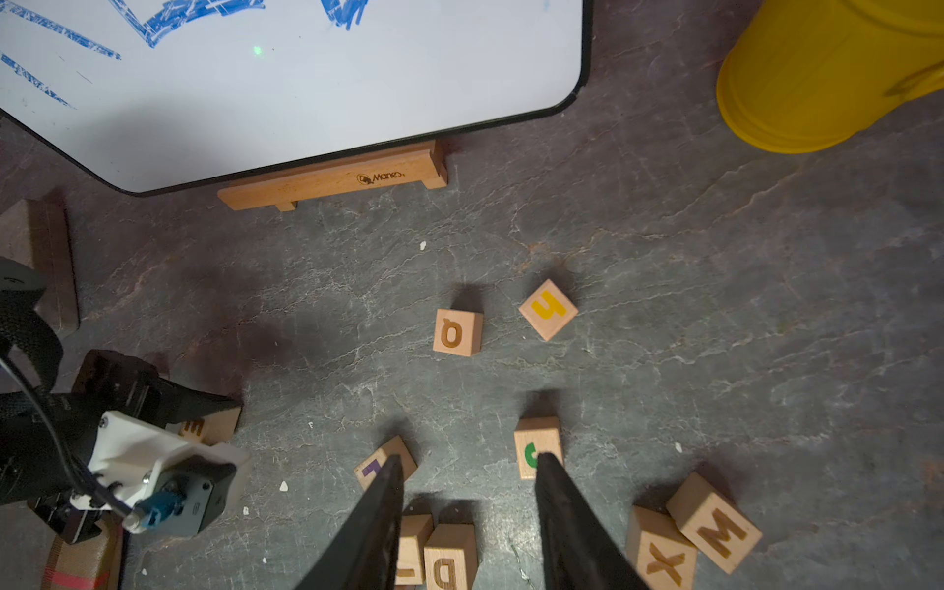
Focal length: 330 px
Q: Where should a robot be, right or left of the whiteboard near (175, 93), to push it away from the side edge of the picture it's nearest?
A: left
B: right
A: A: left
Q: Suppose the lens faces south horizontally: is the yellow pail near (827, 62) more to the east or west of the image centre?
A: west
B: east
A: A: west
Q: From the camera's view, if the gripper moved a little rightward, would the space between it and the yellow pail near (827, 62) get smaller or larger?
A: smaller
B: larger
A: A: smaller
